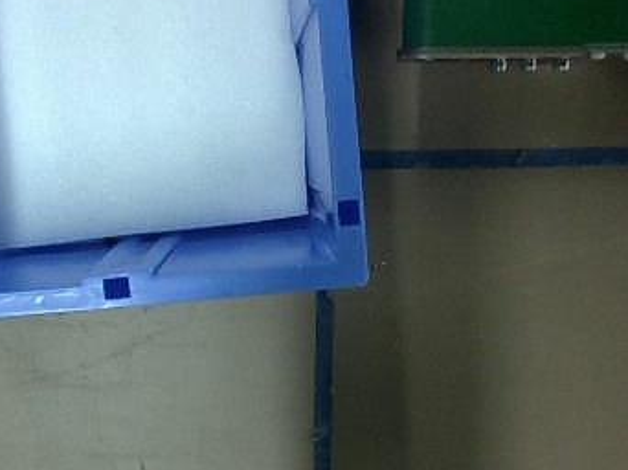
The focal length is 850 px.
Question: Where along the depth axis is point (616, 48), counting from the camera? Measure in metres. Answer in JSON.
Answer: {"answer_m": 0.409}

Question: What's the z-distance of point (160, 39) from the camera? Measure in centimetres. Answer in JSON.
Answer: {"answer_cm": 42.6}

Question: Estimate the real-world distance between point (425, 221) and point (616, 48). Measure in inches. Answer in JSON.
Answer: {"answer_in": 5.1}

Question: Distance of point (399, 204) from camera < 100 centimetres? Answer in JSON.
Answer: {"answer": true}

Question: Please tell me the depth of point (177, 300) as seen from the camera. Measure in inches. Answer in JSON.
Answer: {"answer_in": 13.3}

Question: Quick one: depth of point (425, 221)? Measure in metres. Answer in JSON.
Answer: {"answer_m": 0.483}

